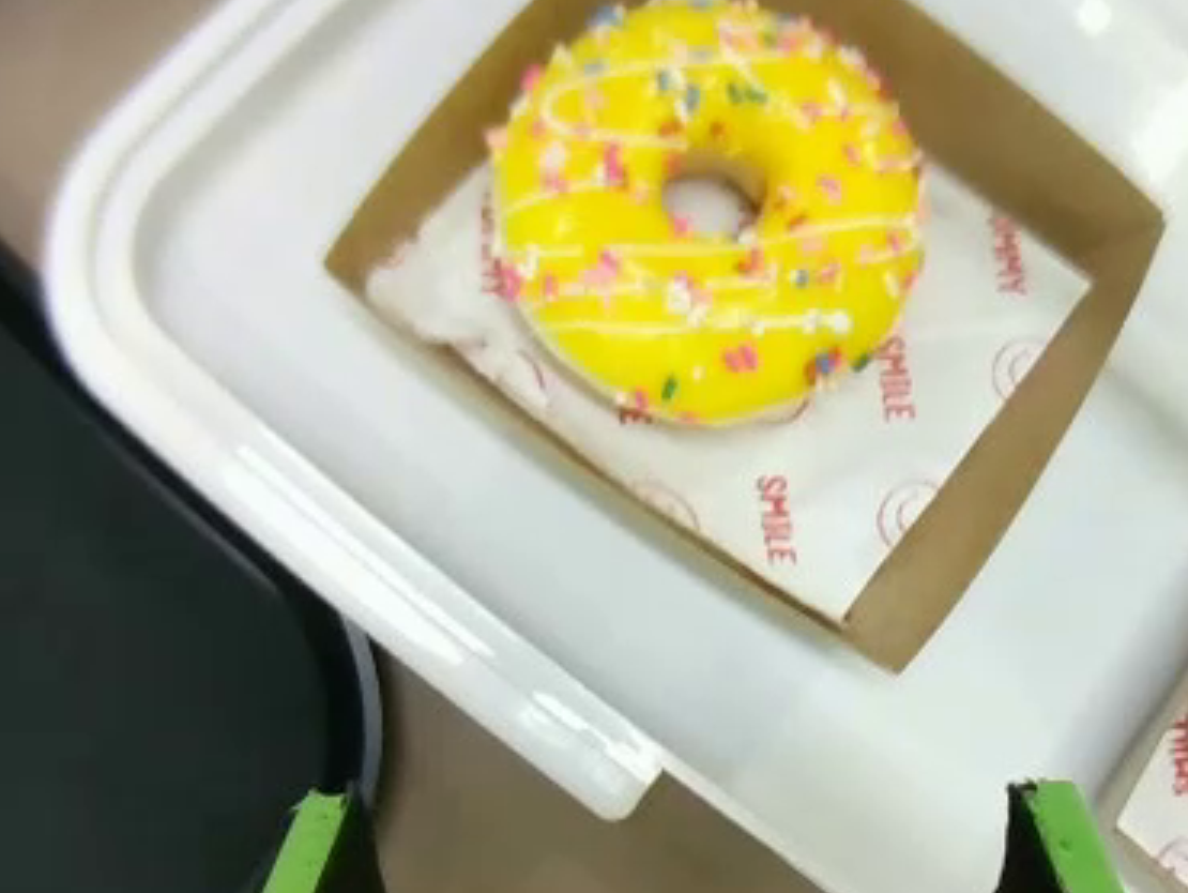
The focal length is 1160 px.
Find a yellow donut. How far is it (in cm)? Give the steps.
Position in the image: (688, 326)
Edges: (496, 212), (919, 212)
Apparent size = 919 - 496 = 423 px
True size ~ 8.9 cm
Distance = focal length * true size / apparent size = 1160 * 8.9 / 423 = 24.4 cm
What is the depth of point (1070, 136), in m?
0.258
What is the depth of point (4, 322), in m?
0.232
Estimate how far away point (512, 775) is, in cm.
24.5
